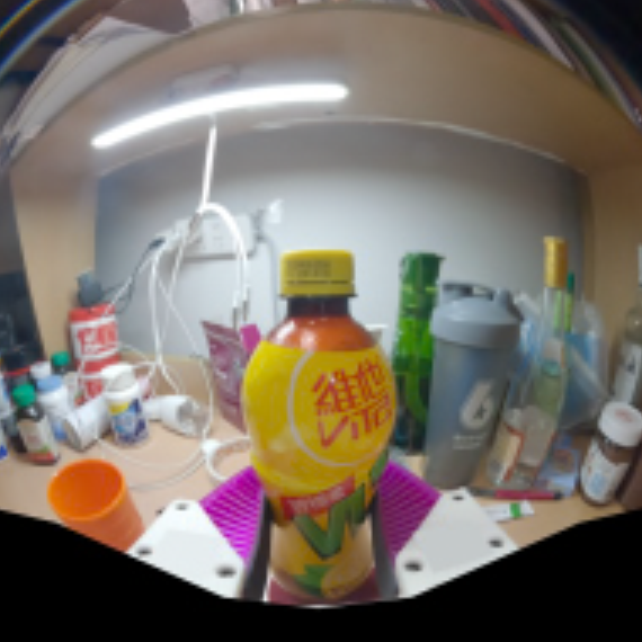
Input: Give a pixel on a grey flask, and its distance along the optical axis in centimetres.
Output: column 474, row 380, 23.8 centimeters
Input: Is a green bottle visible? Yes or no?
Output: yes
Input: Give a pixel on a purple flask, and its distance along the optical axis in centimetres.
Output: I'd need a view that shows the purple flask, and this one doesn't.
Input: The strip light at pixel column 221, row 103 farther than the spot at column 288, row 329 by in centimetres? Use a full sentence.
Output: Behind the spot at column 288, row 329, at a greater camera distance, sits the strip light at pixel column 221, row 103, by 18.9 centimeters.
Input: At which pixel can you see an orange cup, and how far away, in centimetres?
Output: column 92, row 498, 15.6 centimeters
